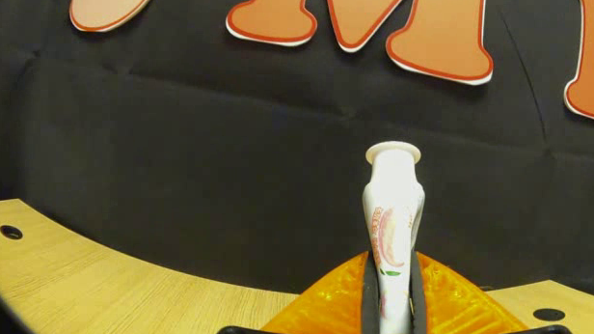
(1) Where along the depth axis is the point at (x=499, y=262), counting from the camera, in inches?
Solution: 17.3 inches
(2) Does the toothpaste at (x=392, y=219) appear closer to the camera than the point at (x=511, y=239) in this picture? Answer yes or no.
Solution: yes
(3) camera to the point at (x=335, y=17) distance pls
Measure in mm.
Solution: 380 millimeters
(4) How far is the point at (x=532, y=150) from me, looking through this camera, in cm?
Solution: 39.0 centimeters
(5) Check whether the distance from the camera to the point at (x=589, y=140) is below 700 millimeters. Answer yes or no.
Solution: yes
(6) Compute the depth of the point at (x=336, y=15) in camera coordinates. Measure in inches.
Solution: 14.9 inches
